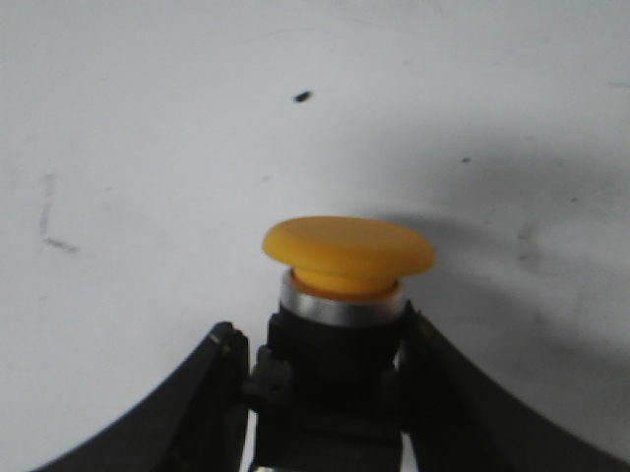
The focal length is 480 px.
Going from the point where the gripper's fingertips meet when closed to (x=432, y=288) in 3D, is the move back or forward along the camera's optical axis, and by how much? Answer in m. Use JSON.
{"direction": "forward", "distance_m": 0.045}

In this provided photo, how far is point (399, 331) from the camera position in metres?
0.106

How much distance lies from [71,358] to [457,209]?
6.47 inches

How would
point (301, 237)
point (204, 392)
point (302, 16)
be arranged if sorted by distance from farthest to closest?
point (302, 16), point (301, 237), point (204, 392)

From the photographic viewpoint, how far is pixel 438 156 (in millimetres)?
158

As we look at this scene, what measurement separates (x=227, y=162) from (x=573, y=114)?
114 mm

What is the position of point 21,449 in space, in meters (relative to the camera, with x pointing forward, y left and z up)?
(0.212, 0.126, -0.098)

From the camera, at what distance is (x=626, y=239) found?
0.145 meters

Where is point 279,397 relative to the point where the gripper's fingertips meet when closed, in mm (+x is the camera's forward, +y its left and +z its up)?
(-22, 9, -2)

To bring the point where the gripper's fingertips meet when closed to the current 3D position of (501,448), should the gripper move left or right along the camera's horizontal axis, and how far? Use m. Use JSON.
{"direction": "right", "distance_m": 0.022}

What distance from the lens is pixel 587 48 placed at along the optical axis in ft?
0.474

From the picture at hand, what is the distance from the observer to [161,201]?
0.186m

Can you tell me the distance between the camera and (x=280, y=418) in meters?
0.095

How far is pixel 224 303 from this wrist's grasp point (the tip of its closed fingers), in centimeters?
7.4

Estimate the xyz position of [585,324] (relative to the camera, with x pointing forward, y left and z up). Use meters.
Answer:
(0.150, -0.084, -0.030)

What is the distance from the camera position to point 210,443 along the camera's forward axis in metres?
0.068

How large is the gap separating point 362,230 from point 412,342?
0.028 metres

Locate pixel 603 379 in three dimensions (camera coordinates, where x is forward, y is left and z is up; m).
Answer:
(0.149, -0.089, -0.047)

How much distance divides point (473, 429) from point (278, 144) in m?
0.122

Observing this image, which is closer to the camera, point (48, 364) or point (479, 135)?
point (479, 135)

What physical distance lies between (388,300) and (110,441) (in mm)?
58

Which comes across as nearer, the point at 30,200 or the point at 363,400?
the point at 363,400

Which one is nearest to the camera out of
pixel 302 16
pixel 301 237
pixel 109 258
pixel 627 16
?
pixel 301 237

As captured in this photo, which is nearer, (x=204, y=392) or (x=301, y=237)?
(x=204, y=392)

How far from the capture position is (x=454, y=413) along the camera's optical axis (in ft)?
0.246

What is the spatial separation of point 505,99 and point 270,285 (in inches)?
3.94

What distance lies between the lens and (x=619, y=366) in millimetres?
148
